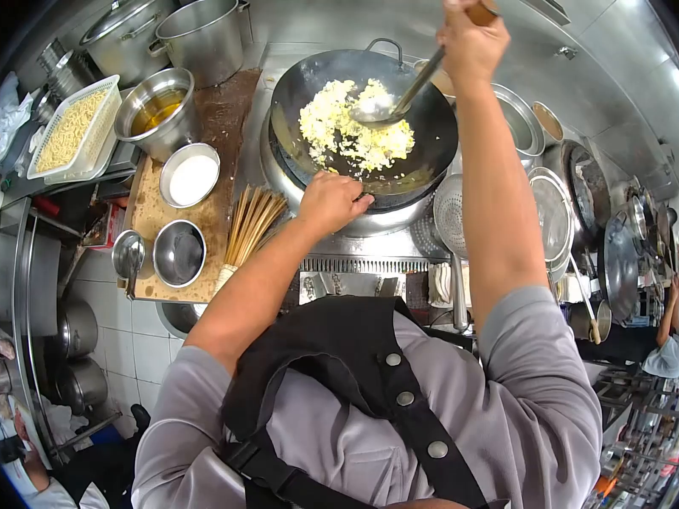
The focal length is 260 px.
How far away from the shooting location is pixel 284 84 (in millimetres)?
496

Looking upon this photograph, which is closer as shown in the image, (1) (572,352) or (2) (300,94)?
(1) (572,352)

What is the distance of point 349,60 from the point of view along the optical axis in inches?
21.56

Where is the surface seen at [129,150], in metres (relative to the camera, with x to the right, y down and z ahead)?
(-0.582, -0.294, 0.506)

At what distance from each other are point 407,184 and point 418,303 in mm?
289

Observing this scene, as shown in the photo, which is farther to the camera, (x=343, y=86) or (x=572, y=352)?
(x=343, y=86)

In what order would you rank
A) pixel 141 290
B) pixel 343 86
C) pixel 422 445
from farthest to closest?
1. pixel 343 86
2. pixel 141 290
3. pixel 422 445

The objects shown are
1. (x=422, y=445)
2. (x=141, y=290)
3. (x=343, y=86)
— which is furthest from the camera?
(x=343, y=86)

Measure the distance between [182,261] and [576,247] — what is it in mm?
1341

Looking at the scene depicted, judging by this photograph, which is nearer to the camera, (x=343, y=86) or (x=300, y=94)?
(x=300, y=94)

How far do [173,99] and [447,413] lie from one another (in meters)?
0.857

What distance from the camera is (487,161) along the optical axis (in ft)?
0.772

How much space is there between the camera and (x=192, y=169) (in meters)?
0.545

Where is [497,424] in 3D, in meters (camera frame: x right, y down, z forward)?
(0.113, 0.122, 0.132)

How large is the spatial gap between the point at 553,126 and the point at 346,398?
48.68 inches

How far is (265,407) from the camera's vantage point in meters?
0.178

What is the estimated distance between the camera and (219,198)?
600 millimetres

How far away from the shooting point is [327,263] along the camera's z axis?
27.21 inches

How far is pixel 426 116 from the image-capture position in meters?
0.591

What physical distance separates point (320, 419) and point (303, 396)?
29 millimetres

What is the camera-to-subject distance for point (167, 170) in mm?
528

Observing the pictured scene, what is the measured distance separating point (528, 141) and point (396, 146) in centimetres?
60.6

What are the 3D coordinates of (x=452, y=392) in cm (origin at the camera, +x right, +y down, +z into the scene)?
(9.7, 11.8, 18.7)
